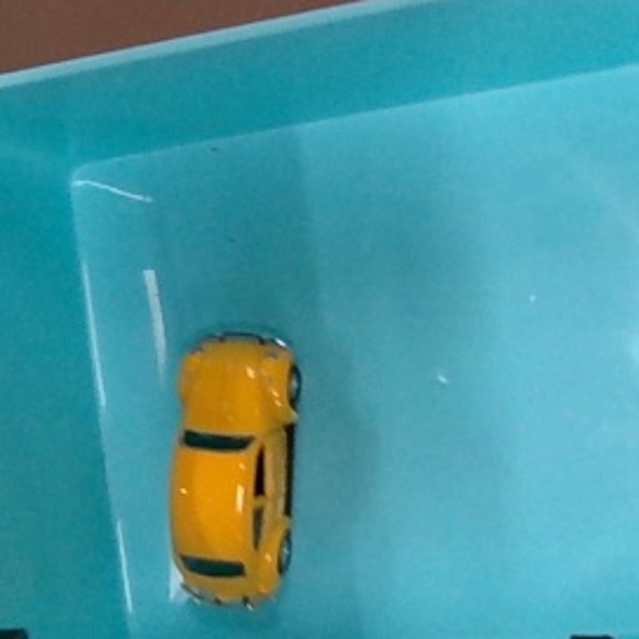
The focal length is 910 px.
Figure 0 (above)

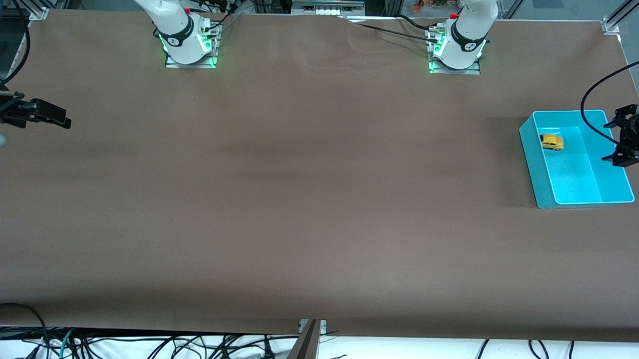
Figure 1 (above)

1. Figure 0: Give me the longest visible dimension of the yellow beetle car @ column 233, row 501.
around 10.8 centimeters
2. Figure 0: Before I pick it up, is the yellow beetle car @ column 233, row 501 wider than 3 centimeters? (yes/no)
Yes.
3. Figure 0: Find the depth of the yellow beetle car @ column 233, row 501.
Close to 34.4 centimeters.
